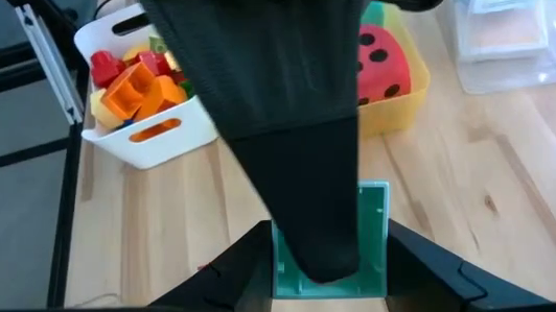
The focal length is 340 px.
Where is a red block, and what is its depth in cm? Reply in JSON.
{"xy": [383, 74], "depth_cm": 31.8}
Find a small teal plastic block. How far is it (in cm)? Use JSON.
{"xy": [365, 285], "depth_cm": 9.4}
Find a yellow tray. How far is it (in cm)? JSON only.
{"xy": [388, 115], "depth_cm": 34.5}
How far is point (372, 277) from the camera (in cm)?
9.4
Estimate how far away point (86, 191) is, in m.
0.41
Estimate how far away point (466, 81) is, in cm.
39.0
